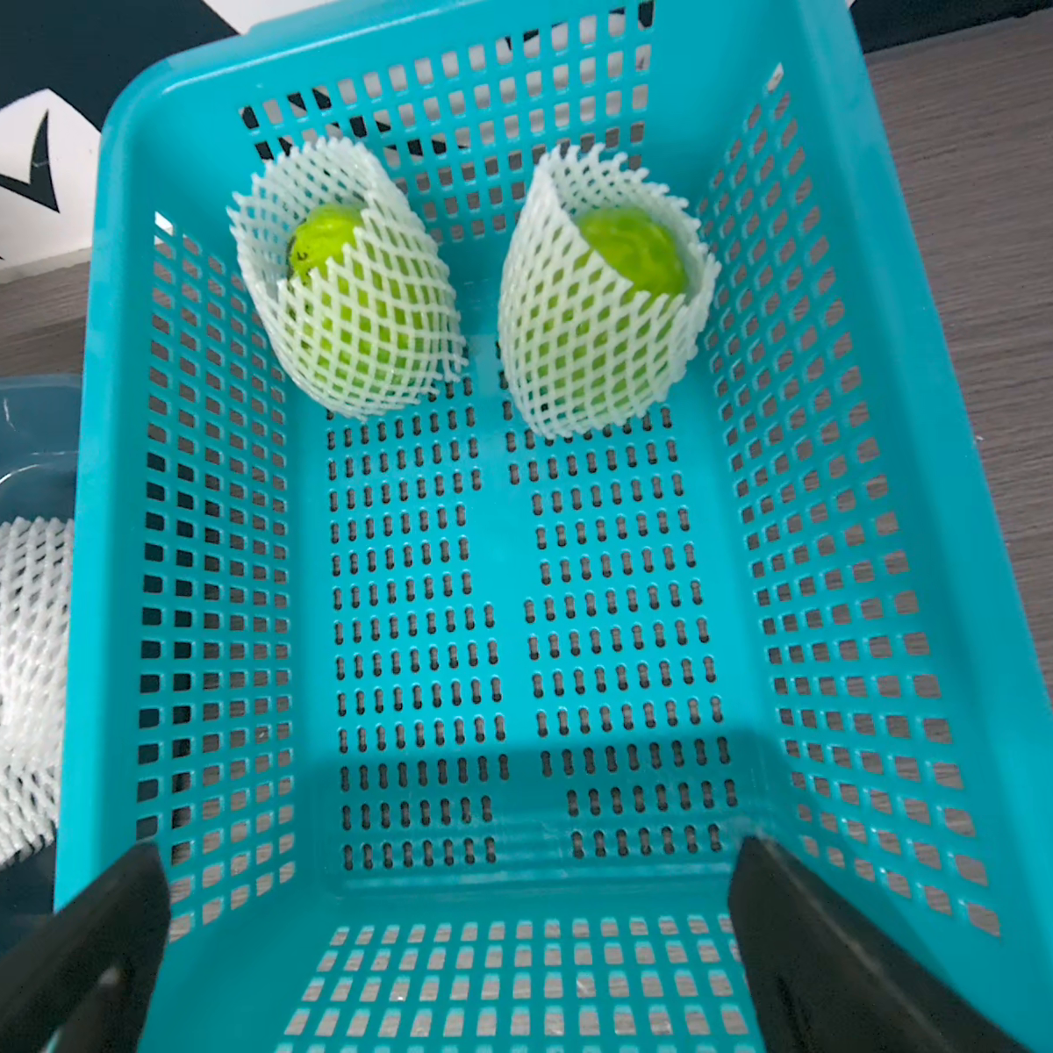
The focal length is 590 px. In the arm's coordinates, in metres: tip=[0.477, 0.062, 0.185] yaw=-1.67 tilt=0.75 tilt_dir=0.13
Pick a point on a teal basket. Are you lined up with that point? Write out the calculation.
Teal basket: at (838, 546)
Where the gripper would land if lowered vertically: (549, 766)
Offset right in the picture ≈ 0.098 m
Offset up in the picture ≈ 0.070 m
Picture right, in the arm's axes = (cos(yaw), sin(yaw)) = (cos(-1.67), sin(-1.67)) = (-0.099, -0.995)
Picture up, in the arm's axes = (-sin(yaw), cos(yaw)) = (0.995, -0.099)
Move = offset right × picture right + offset up × picture up = 0.098 × (-0.099, -0.995) + 0.070 × (0.995, -0.099) = (0.060, -0.104) m
Goal = tip + move = (0.477, 0.062) + (0.060, -0.104) = (0.537, -0.042) m
Length of the move = √(0.060² + (-0.104)²) = 0.120 m
Lined up (within 0.02 m)? 0.120 ≥ 0.02, so no
